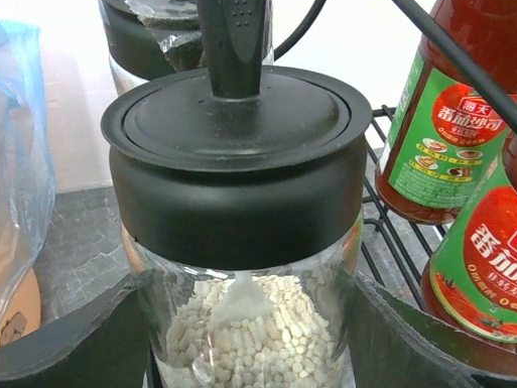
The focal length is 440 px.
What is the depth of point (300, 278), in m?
0.103
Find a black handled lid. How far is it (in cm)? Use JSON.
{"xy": [235, 136], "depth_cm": 9.1}
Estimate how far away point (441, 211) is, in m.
0.210
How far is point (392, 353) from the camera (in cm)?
9.5
